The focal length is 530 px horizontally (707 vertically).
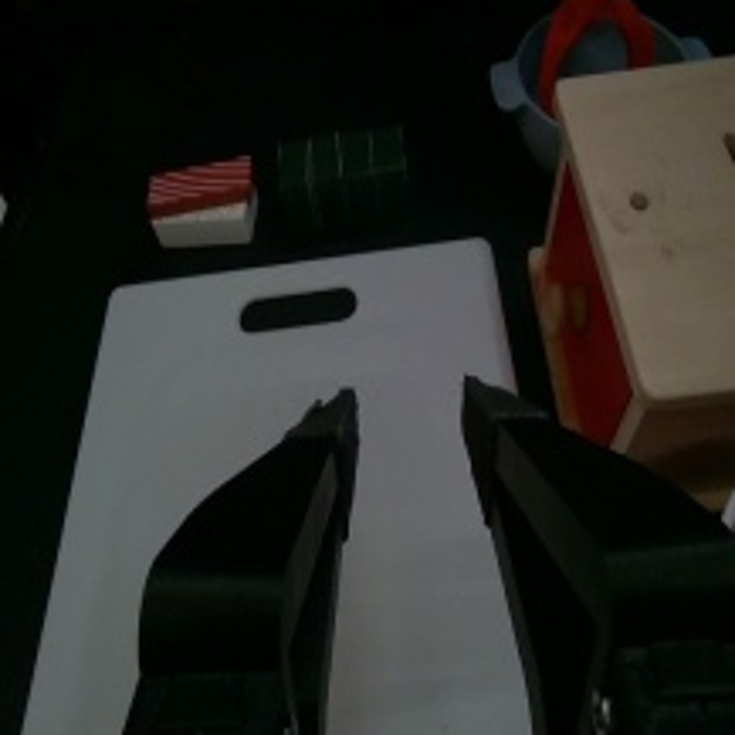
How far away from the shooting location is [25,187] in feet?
1.344

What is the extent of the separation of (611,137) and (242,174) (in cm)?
22.6

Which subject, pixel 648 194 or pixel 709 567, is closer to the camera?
pixel 709 567

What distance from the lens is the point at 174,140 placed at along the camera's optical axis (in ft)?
1.351

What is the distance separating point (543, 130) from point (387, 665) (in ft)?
0.811

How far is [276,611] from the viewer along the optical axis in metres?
0.071

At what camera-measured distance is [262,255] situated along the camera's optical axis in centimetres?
35.2

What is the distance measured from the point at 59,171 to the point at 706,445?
45.0cm

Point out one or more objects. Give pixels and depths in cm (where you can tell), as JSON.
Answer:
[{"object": "wooden box", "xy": [712, 235], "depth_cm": 20.2}, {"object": "white board", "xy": [221, 472]}]

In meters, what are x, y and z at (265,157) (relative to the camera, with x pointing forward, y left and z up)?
(0.391, 0.075, 0.117)

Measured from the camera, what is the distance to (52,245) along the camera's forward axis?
379mm

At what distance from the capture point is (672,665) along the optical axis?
6.9 cm

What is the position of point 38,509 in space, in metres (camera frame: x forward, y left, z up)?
(0.294, 0.180, -0.058)

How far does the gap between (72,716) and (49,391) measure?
0.147m

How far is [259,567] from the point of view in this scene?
7.4 centimetres

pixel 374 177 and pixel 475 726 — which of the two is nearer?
pixel 475 726

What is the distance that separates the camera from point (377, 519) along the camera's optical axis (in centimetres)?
26.9

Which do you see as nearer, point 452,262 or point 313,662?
point 313,662
